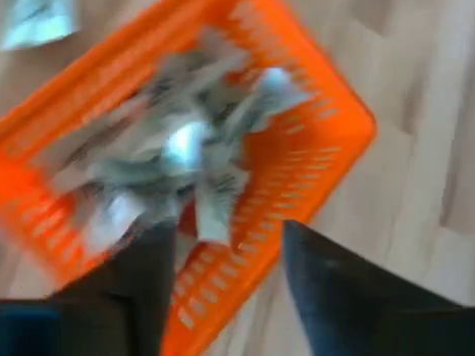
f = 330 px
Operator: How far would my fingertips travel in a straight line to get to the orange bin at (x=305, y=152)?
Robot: 104 millimetres from the fingertips.
